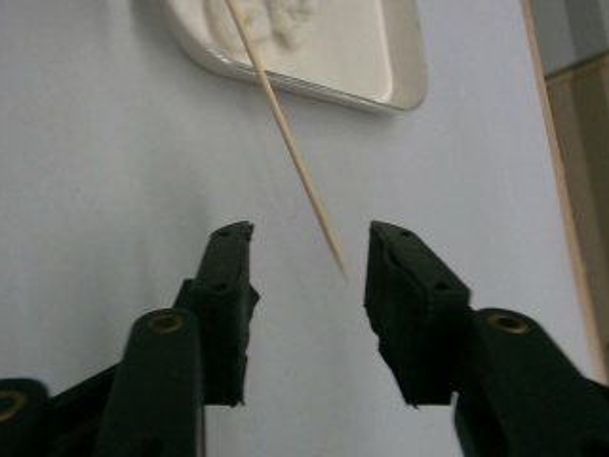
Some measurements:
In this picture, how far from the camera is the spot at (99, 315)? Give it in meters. Estimated at 0.117 meters.
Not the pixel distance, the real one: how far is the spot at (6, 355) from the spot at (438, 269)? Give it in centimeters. It's about 10.8 centimeters.
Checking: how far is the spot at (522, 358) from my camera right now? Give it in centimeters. Depth: 6.3 centimeters.
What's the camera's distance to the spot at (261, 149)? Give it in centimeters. Estimated at 16.9 centimeters.
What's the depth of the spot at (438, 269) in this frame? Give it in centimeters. It's about 8.1 centimeters away.
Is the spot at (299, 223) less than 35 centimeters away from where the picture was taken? yes
